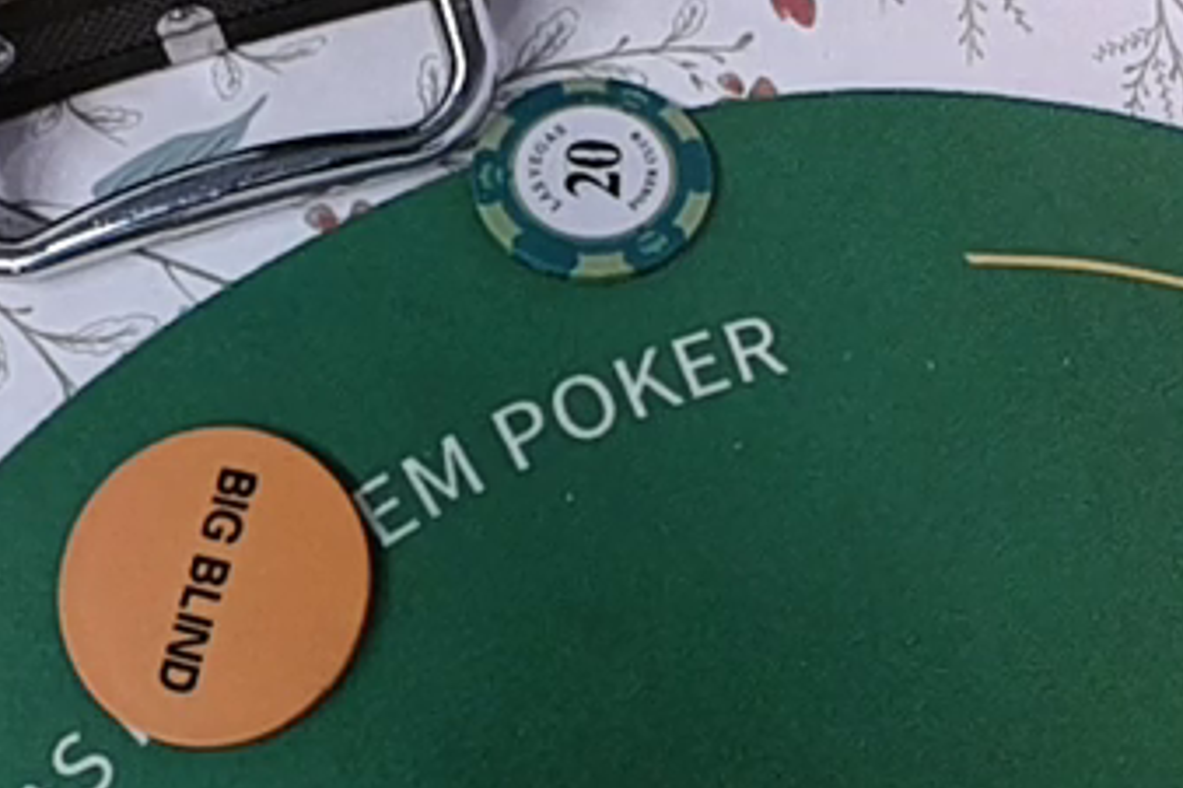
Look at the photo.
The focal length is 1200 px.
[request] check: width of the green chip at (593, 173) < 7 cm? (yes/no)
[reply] Yes
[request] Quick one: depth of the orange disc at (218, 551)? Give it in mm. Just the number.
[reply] 173
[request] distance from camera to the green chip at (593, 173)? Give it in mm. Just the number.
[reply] 190
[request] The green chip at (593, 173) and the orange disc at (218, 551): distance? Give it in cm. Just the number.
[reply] 8.5
